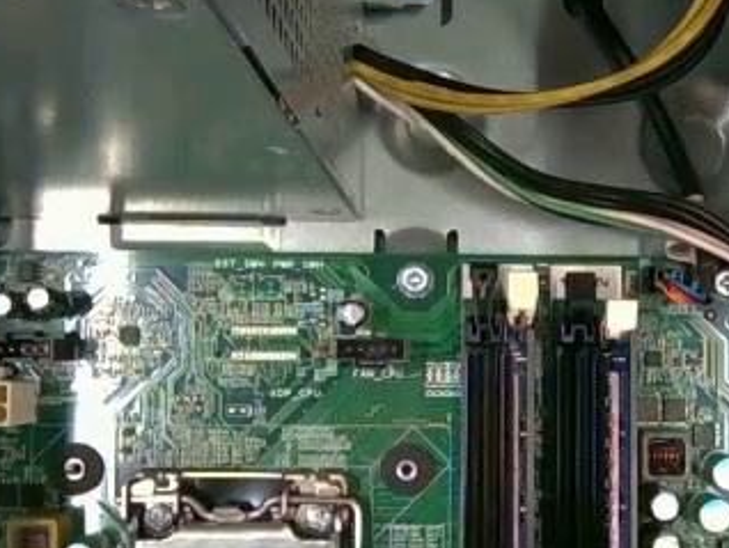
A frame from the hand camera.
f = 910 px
1. Distance of point (567,475) from the lens? I need it in inches. Spell it out.
eight inches
2. Quick one: point (33,51) nearer the lens than point (166,533)?
yes
3. How far do you reckon point (166,533) is from point (578,503)? I need it in inches. Spell it out.
four inches
